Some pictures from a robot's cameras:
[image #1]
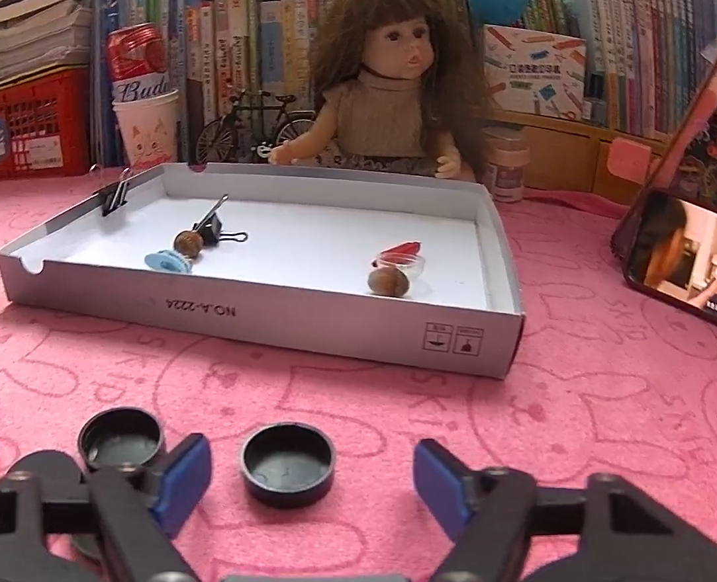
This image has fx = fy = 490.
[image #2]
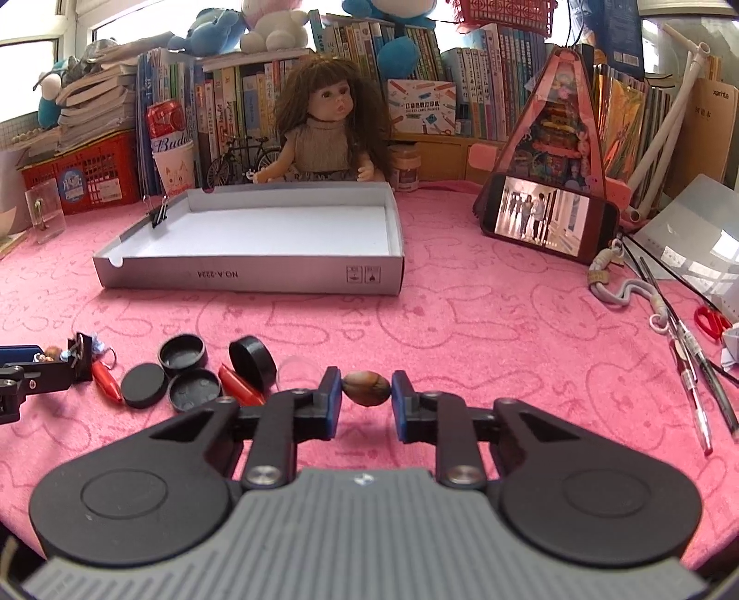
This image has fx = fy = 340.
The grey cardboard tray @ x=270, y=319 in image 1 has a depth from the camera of 23.0 cm.
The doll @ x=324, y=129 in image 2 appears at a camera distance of 46.9 cm.
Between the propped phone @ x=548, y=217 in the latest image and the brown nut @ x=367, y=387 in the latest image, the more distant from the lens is the propped phone.
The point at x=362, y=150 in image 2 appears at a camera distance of 48.4 cm.
